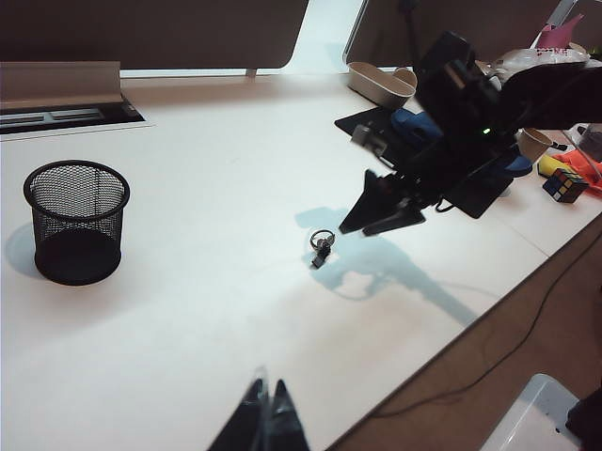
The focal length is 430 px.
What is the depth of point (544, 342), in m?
1.523
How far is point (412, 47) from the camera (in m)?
1.240
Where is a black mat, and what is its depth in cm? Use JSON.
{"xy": [469, 192], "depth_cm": 88.7}
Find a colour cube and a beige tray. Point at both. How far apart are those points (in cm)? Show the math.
Colour cube: pixel (565, 182), depth ≈ 100.1 cm
Beige tray: pixel (382, 82), depth ≈ 115.5 cm
Difference in the image plane ≈ 49.3 cm
Depth difference = 115.5 - 100.1 = 15.4 cm
Distance = √(difference in the image plane² + depth difference²) = √(49.3² + 15.4²) = 51.6 cm
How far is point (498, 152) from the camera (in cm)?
46.3
